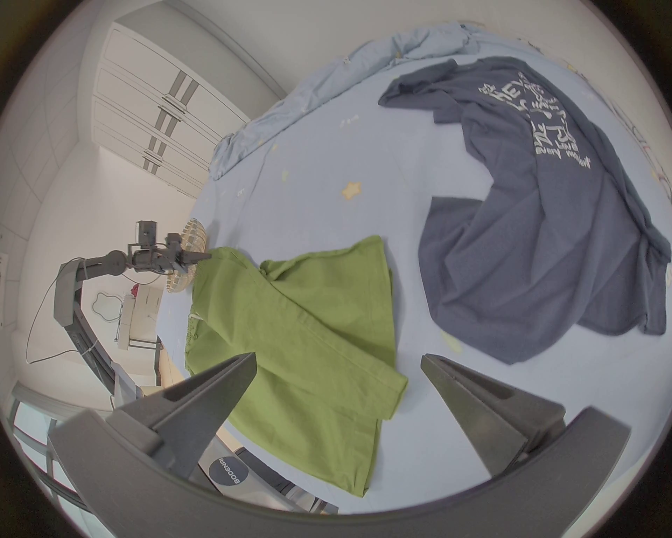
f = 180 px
Prompt: Quick one: how much further out is the spot at (296,403) than the spot at (465,315)? Use mm.
Response: Approx. 62 millimeters.

Prompt: How far is the spot at (307,367) from me, looking through this camera? Use mm.
Response: Approx. 174 millimeters.

Prompt: What is the distance between the camera and the spot at (490,293)? Use mm.
Response: Approx. 123 millimeters.

Prompt: Depth estimate for the spot at (342,202), please. Use mm.
Response: Approx. 270 millimeters.

Prompt: At what distance from the camera does the spot at (443,170) appear? Use mm.
Response: Approx. 198 millimeters.

Prompt: Please report the distance between the lens and the spot at (287,304). Use mm.
Response: Approx. 229 millimeters.

